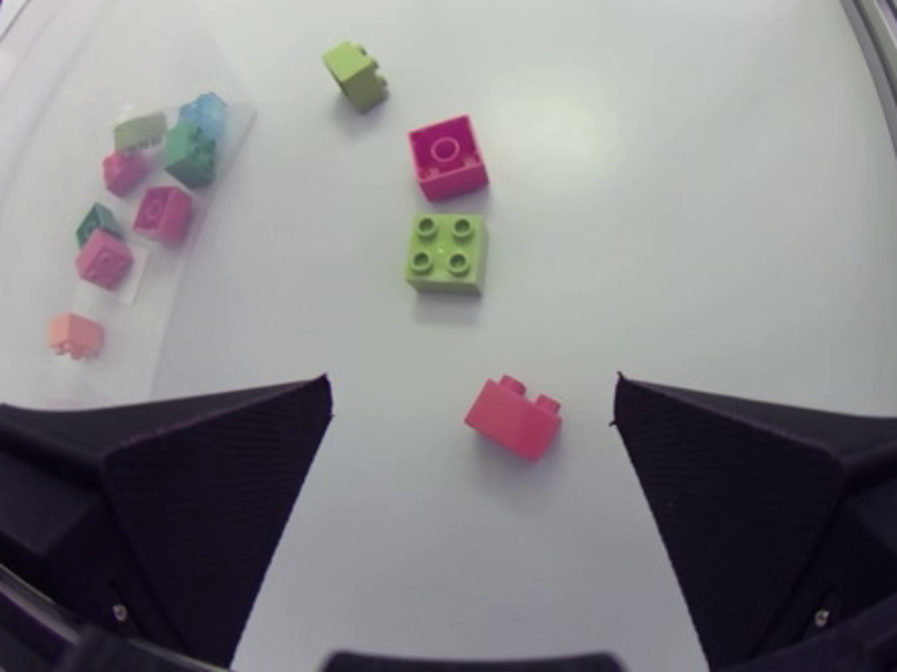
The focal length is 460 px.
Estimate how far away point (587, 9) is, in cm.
26.0
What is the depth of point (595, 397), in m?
0.187
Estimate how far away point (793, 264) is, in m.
0.188
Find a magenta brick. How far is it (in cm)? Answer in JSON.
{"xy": [107, 254], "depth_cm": 18.6}
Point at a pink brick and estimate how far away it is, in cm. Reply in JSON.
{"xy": [520, 423], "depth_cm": 16.1}
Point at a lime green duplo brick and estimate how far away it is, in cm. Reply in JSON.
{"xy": [446, 240], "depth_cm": 20.2}
